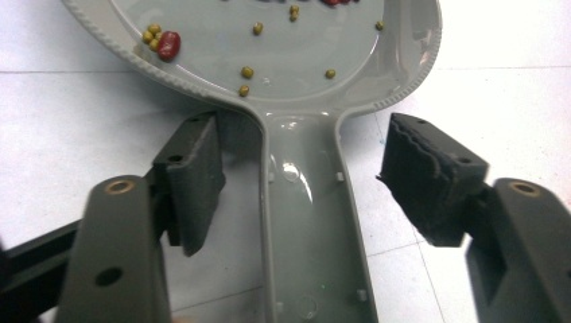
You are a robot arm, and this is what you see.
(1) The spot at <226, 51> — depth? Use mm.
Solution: roughly 135 mm
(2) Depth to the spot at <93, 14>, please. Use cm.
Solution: roughly 10.1 cm
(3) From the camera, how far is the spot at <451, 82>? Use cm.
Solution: roughly 17.5 cm
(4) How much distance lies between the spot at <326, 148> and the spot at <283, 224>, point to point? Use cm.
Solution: roughly 2.9 cm
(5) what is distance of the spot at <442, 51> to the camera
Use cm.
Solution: roughly 18.2 cm
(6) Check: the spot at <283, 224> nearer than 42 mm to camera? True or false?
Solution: false
